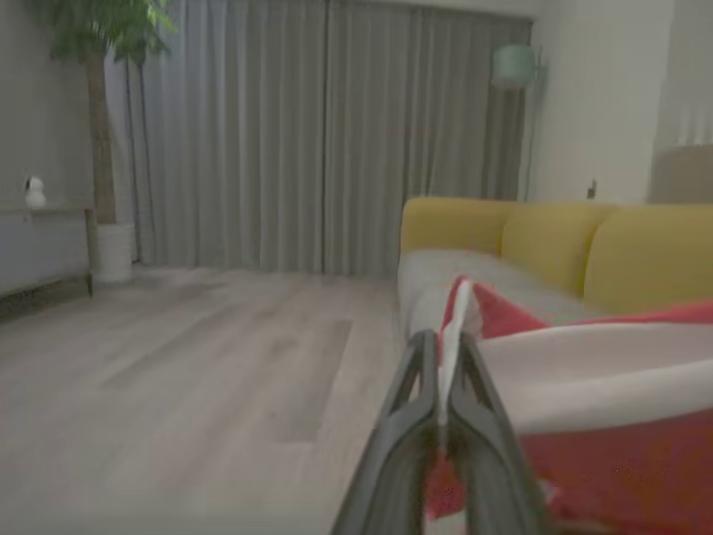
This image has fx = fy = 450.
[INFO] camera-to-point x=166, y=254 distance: 3.82 m.
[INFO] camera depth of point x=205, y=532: 0.35 m.
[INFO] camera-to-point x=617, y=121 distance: 1.94 m.
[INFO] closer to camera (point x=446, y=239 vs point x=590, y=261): Point x=590, y=261.
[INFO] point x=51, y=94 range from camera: 2.92 m.
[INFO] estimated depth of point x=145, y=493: 0.97 m.
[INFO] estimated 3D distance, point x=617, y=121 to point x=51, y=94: 3.10 m.
